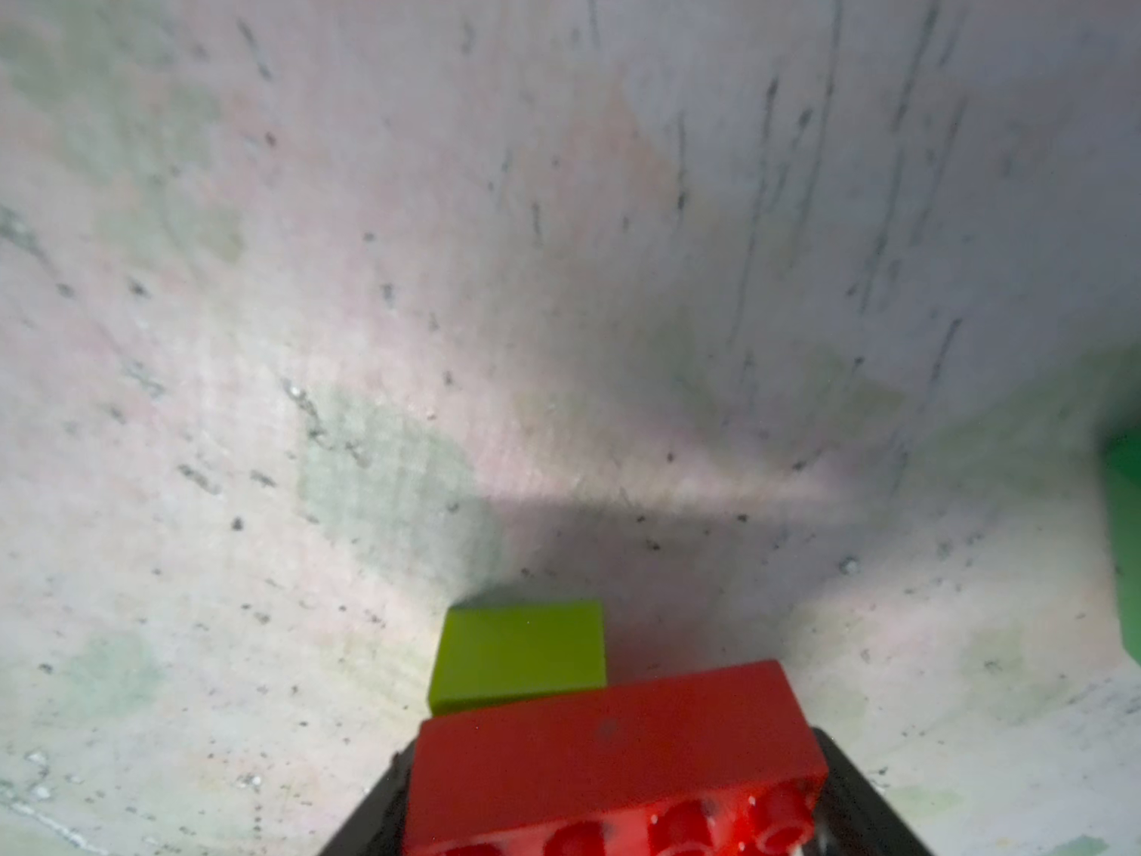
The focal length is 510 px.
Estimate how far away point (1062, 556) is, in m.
0.098
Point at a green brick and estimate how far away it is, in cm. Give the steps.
Position in the image: (525, 651)
Opposite edges: (435, 662), (604, 652)
Apparent size = √((604 − 435)² + (662 − 652)²) = 169 px
Physical size ≈ 2.8 cm
Distance = focal length × physical size ÷ apparent size = 510 × 2.8 ÷ 169 = 8.4 cm
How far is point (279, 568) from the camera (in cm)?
8.5
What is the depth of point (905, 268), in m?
0.065
